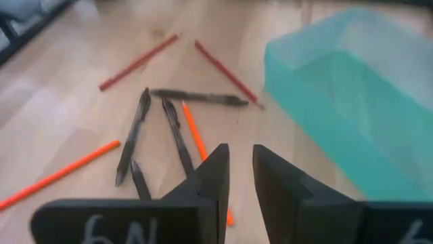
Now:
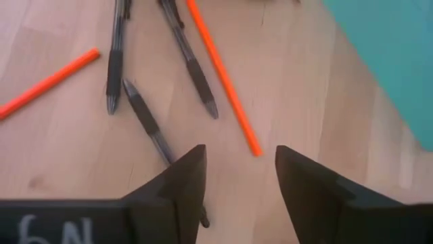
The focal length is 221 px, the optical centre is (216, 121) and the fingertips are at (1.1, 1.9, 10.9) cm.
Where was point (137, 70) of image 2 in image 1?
[143, 155]
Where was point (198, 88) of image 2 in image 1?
[184, 167]
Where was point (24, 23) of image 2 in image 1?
[77, 124]
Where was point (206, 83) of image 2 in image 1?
[191, 164]
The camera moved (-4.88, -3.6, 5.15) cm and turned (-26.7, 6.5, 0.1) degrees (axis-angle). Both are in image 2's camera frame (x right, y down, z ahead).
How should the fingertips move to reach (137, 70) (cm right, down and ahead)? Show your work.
Same point in image 1: (143, 155)
Lens distortion: small
Without the rotation = (143, 155) rotated by (26.7, -6.5, -0.1) degrees = (110, 49)
Shift in x = 110 − 137 = -27 px
Pixels from centre = 110 − 216 = -106 px
Depth = (focal length × move right − pixels from centre × move ahead) / shift = (221 × (-4.88) − (-106) × 5.15) / (-27) = (-1078.48 − (-545.9)) / (-27) = -532.58 / (-27) = 19.7 cm
Right of the camera = (x − centre x) × depth / focal length = (137 − 216) × 19.7 / 221 = -7.0 cm
Down from the camera = (y − centre y) × depth / focal length = (70 − 121) × 19.7 / 221 = -4.5 cm
From the fingertips = (right, down, depth) − fingertips = (-7.0, -4.5, 19.7) − (1.1, 1.9, 10.9) = (-8.1, -6.4, 8.8) cm
Would closing now pinch that exact spot? no
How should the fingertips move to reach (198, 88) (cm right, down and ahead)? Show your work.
Same point in image 1: (184, 167)
Lens distortion: small
Without the rotation = (184, 167) rotated by (26.7, -6.5, -0.1) degrees = (157, 62)
Shift in x = 157 − 198 = -41 px
Pixels from centre = 157 − 216 = -59 px
Depth = (focal length × move right − pixels from centre × move ahead) / shift = (221 × (-4.88) − (-59) × 5.15) / (-41) = (-1078.48 − (-303.85)) / (-41) = -774.63 / (-41) = 18.9 cm
Right of the camera = (x − centre x) × depth / focal length = (198 − 216) × 18.9 / 221 = -1.5 cm
Down from the camera = (y − centre y) × depth / focal length = (88 − 121) × 18.9 / 221 = -2.8 cm
From the fingertips = (right, down, depth) − fingertips = (-1.5, -2.8, 18.9) − (1.1, 1.9, 10.9) = (-2.6, -4.7, 8.0) cm
Would closing now pinch that exact spot? no
